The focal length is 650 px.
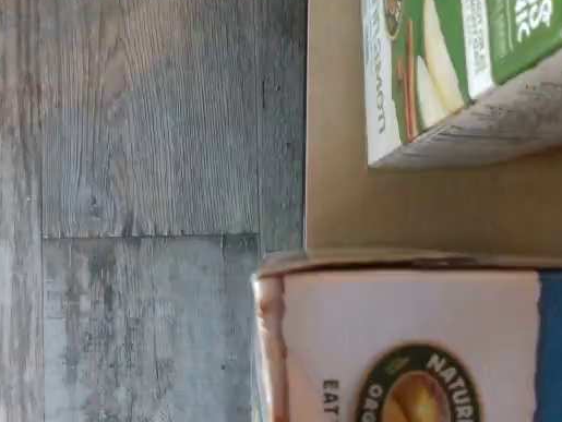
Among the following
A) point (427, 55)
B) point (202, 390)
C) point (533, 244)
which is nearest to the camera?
point (427, 55)

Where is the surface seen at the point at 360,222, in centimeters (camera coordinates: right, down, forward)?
(3.8, 0.6, 31.7)

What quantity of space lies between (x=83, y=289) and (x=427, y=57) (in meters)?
0.272

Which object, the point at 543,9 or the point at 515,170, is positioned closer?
the point at 543,9

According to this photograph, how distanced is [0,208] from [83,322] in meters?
0.086

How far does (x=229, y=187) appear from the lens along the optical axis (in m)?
0.400

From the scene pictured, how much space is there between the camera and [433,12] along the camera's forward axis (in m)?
0.190

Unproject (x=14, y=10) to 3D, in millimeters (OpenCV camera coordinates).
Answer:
(-163, -122, 406)

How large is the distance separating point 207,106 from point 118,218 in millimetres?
87

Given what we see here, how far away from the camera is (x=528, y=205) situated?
31.8cm

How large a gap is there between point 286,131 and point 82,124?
124 mm

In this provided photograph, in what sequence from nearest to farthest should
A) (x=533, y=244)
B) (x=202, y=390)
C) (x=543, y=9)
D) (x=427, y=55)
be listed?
(x=543, y=9)
(x=427, y=55)
(x=533, y=244)
(x=202, y=390)

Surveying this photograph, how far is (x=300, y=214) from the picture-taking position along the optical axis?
399mm

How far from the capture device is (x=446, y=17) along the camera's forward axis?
0.588 feet

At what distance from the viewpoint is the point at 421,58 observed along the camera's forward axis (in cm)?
20.5

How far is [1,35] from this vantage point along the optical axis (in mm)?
406

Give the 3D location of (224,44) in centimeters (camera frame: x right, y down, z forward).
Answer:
(-3.5, -10.1, 40.5)

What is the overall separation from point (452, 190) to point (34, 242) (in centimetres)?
24.7

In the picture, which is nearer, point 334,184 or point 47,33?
point 334,184

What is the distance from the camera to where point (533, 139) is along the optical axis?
0.212m

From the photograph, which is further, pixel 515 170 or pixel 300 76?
pixel 300 76

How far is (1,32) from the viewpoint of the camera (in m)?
0.406

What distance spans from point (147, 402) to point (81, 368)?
4.6cm
